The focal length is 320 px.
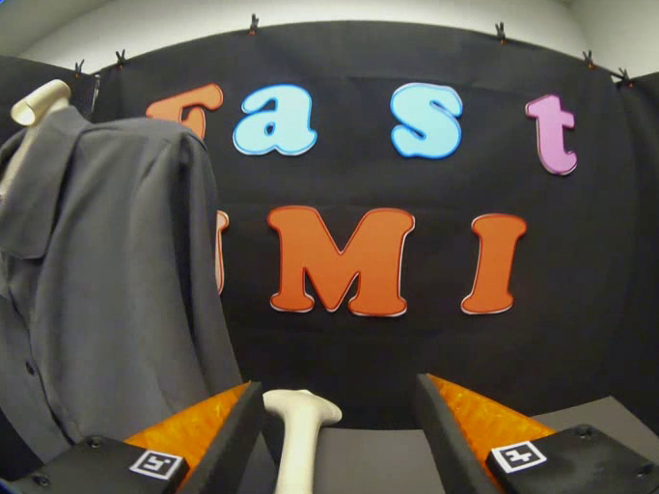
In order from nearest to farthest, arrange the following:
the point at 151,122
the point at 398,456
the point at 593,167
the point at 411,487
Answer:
1. the point at 151,122
2. the point at 411,487
3. the point at 398,456
4. the point at 593,167

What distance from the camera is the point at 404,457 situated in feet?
1.084

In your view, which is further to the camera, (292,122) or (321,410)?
(292,122)

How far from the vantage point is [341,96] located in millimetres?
846

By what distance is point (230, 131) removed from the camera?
88.5 cm

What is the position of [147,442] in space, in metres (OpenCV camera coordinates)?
(-0.065, 0.078, 0.076)

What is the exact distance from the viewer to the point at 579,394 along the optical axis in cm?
82.6

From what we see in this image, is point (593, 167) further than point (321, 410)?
Yes

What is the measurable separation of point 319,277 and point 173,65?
3.522 ft

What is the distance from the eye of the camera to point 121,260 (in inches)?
7.30

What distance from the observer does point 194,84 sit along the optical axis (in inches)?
35.28

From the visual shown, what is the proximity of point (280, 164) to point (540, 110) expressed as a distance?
0.867 m

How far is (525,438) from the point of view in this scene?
73mm

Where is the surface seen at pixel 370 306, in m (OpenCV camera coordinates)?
(0.117, 0.197, 0.896)

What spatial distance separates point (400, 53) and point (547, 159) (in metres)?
0.602

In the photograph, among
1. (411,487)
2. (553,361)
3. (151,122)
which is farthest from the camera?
(553,361)

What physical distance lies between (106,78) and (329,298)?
1.477m

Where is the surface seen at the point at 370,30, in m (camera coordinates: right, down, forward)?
(0.128, -0.841, 0.818)

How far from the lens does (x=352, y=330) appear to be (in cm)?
90.7

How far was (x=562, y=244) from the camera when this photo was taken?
80.5 centimetres

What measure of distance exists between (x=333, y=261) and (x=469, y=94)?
729 mm

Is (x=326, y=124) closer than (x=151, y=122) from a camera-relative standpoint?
No

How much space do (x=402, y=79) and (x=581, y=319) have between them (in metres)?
1.088
